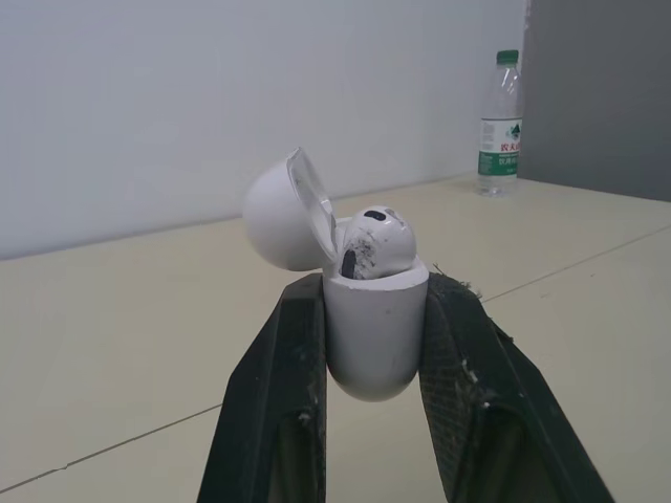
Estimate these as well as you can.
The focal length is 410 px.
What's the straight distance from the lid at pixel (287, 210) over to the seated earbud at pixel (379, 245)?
about 0.018 metres
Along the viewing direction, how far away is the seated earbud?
about 0.077 metres
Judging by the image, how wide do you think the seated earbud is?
about 0.014 metres
